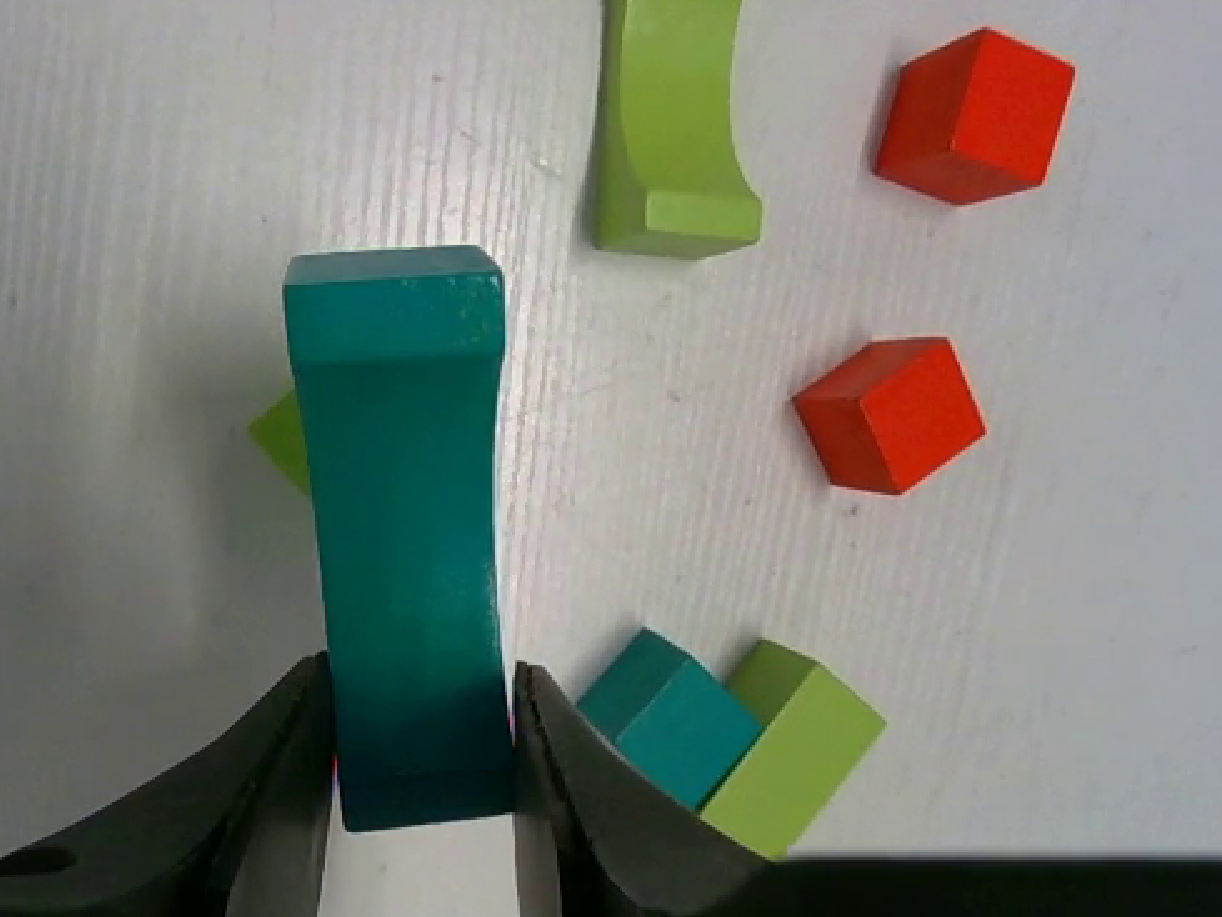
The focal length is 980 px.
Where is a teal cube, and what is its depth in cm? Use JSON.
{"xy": [663, 713], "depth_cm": 20.3}
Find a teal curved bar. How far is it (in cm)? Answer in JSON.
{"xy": [398, 328], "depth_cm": 11.1}
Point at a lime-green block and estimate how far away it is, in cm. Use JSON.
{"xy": [820, 728], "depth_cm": 21.3}
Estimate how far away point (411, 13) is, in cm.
19.1
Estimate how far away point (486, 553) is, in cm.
12.8
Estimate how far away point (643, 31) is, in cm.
19.3
